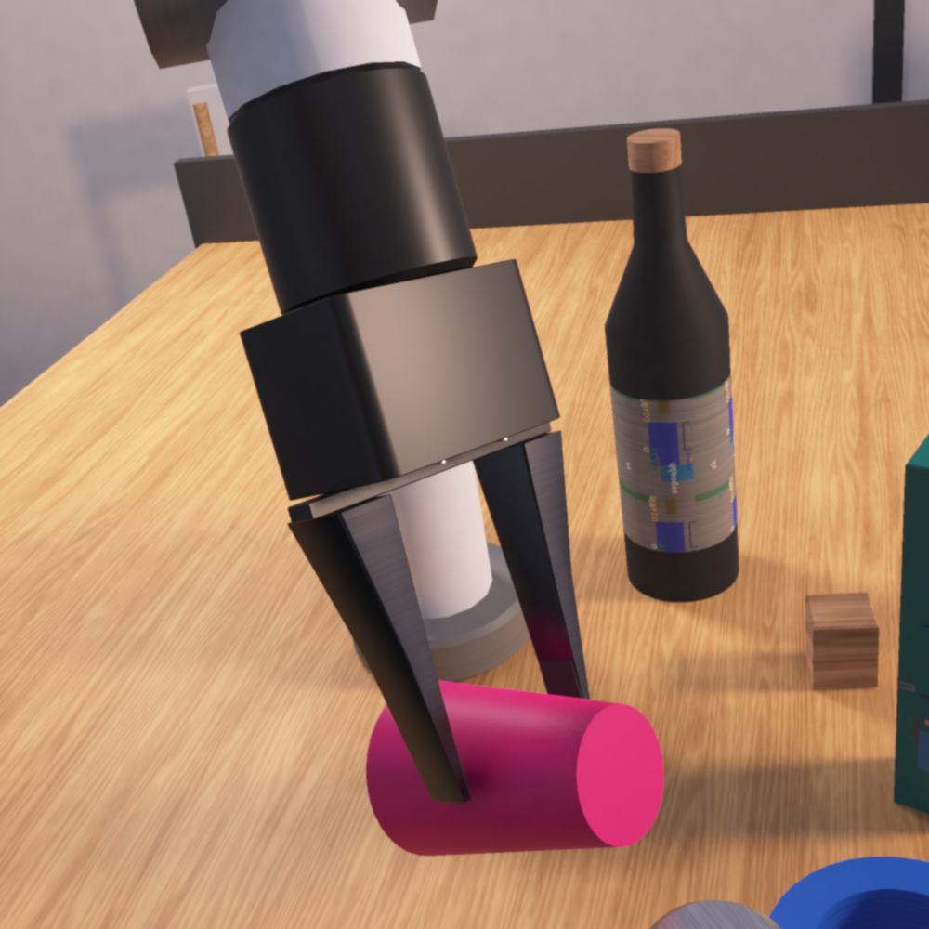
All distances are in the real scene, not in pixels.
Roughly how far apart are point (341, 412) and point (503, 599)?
1.304 ft

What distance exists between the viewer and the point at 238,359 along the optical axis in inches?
51.03

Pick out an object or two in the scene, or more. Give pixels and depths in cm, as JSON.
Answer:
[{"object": "cup", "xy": [522, 776], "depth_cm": 42.8}]

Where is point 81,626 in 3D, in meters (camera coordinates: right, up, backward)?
(-0.279, -0.118, -0.891)

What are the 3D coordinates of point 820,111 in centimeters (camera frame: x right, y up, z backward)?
(40.6, 40.2, -139.6)

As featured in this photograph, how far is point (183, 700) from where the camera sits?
798 millimetres

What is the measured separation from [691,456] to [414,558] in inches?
7.20

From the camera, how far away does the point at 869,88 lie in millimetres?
3362

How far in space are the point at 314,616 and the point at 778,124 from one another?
878 millimetres

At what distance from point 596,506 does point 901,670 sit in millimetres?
365

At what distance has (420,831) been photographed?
46.5 cm

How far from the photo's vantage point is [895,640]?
0.75m

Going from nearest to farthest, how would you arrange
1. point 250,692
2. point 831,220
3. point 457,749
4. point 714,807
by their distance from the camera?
point 457,749 → point 714,807 → point 250,692 → point 831,220

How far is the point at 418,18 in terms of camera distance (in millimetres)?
450

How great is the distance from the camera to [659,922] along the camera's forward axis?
16.98 inches

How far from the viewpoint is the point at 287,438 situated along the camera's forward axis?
1.407ft

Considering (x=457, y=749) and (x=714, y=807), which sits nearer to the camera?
(x=457, y=749)
